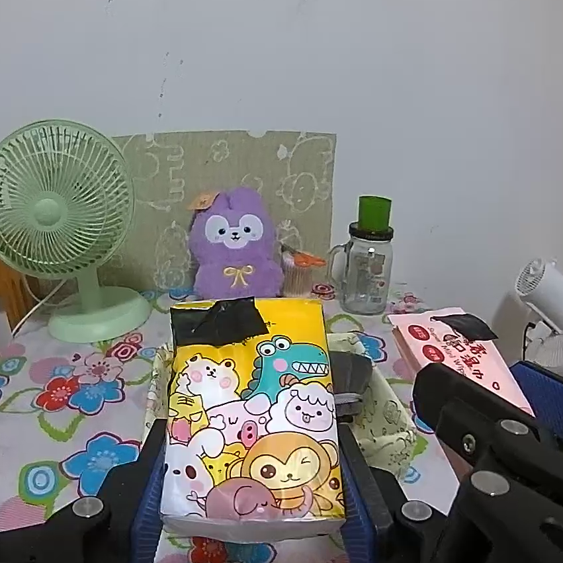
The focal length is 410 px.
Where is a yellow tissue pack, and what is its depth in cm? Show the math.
Pixel: (251, 419)
Edges: (168, 420), (336, 420)
Span in the image = 336 - 168 = 168 px
Real span ≈ 4.6 cm
Distance from the camera = focal length · real span / span in the image = 410 · 4.6 / 168 = 11.2 cm
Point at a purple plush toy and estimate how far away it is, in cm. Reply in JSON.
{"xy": [238, 247], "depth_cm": 62.4}
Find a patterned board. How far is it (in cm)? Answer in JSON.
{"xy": [245, 174], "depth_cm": 68.0}
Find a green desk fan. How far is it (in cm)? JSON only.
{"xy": [59, 221], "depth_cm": 45.5}
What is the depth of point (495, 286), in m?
0.830
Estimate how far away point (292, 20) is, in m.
0.551
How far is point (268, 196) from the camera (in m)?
0.702
